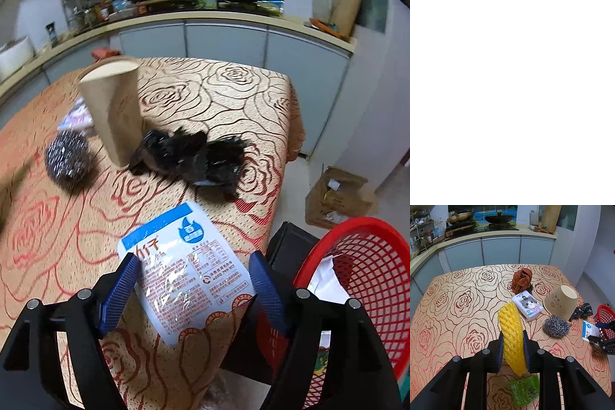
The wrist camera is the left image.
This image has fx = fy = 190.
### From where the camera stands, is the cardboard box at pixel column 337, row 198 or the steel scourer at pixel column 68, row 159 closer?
the steel scourer

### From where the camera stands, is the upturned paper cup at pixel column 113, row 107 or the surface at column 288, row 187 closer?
the upturned paper cup at pixel column 113, row 107

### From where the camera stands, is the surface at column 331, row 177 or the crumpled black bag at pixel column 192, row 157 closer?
the crumpled black bag at pixel column 192, row 157

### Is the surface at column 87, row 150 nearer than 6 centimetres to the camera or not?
no

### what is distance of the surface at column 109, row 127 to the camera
12.5 centimetres

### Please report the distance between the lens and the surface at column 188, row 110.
20.7 centimetres

